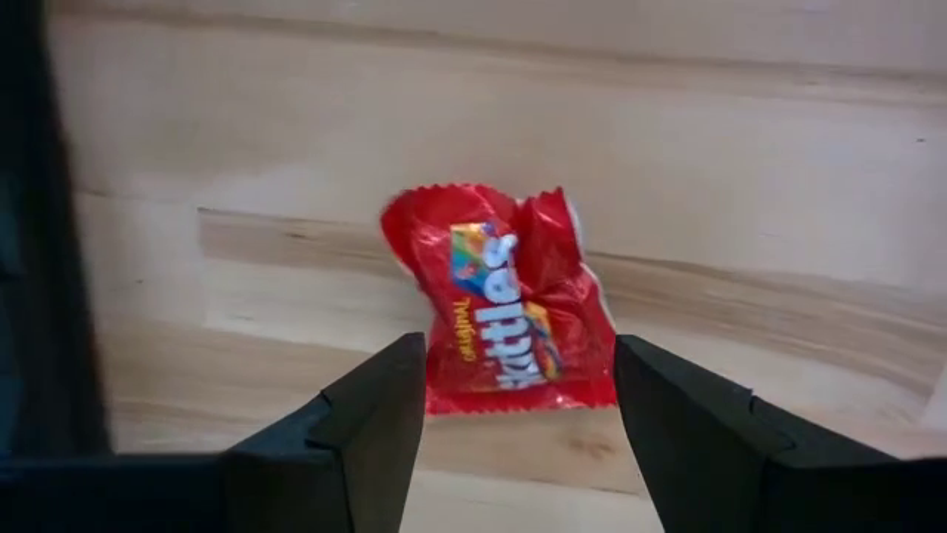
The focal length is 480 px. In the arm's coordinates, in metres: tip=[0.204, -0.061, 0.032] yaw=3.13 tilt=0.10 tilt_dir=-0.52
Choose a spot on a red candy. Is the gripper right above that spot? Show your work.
Red candy: pixel (521, 341)
Going straight down, the gripper lands at: (522, 321)
Offset right in the image: about 0.000 m
Offset up in the image: about -0.006 m
Image right, in the arm's axes = (cos(yaw), sin(yaw)) = (cos(3.13), sin(3.13)) = (-1.000, 0.012)
Image up, in the arm's axes = (-sin(yaw), cos(yaw)) = (-0.012, -1.000)
Move = offset right * image right + offset up * image up = 0.000 * (-1.000, 0.012) + (-0.006) * (-0.012, -1.000) = (0.000, 0.006) m
New position = tip + move = (0.204, -0.061) + (0.000, 0.006) = (0.204, -0.055) m
Distance to move = sqrt(0.000^2 + 0.006^2) = 0.006 m
Lined up (within 0.02 m)? 0.006 < 0.02, so yes
